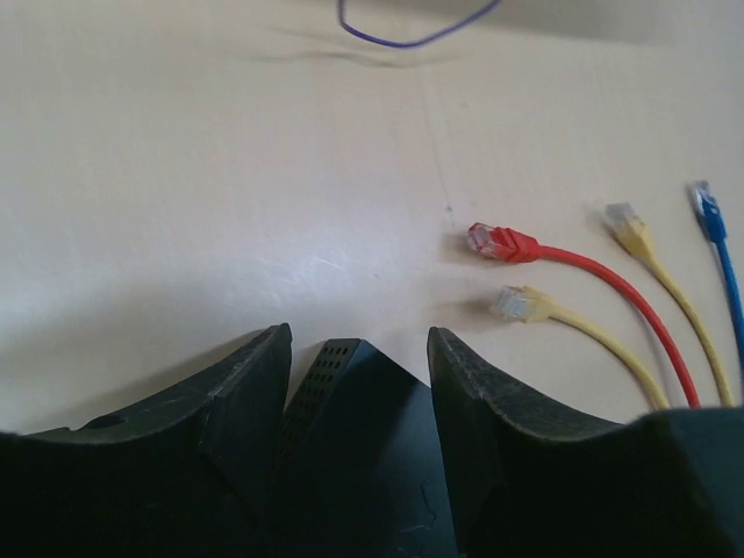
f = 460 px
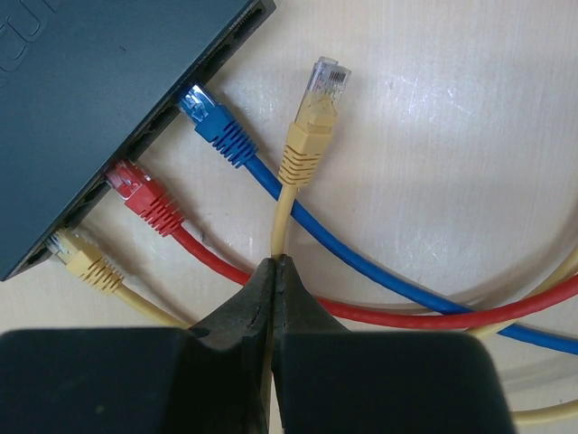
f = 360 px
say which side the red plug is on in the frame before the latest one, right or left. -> Right
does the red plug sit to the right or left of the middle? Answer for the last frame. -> Left
